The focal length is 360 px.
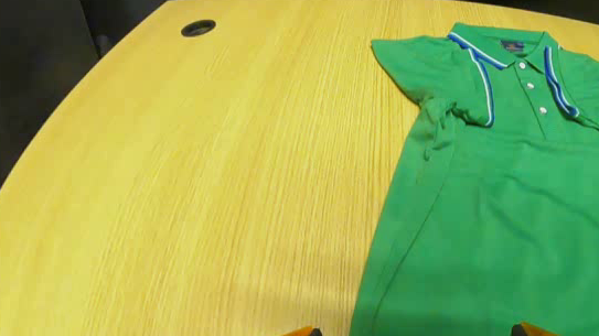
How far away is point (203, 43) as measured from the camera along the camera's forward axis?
46.9 centimetres

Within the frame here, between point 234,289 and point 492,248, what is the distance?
0.191 m

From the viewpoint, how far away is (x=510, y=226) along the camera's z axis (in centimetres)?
22.9

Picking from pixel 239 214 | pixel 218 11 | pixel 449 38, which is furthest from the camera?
pixel 218 11

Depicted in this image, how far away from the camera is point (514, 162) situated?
0.261 meters

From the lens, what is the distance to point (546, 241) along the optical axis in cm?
21.5

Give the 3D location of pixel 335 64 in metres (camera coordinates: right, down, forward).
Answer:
(0.036, -0.133, 0.386)

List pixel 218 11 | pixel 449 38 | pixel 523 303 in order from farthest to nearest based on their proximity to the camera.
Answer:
pixel 218 11, pixel 449 38, pixel 523 303

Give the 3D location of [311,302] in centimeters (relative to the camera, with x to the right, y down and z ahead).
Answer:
(0.3, 10.2, 22.6)

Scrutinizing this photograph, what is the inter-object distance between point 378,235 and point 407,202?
0.125 feet

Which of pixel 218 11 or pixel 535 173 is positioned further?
pixel 218 11

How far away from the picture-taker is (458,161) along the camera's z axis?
0.888ft

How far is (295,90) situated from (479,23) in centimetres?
29.9

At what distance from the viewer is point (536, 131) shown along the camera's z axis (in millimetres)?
276

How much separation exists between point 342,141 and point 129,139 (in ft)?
0.775

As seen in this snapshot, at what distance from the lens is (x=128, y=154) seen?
13.57 inches

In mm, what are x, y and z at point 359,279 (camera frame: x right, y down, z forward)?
(37, 87, 230)

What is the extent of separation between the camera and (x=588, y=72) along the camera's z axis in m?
0.303

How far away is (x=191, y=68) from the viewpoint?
0.428m

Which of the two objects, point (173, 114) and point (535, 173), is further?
point (173, 114)

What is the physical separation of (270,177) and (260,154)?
0.030 metres

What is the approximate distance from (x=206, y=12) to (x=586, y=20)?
2.236 feet
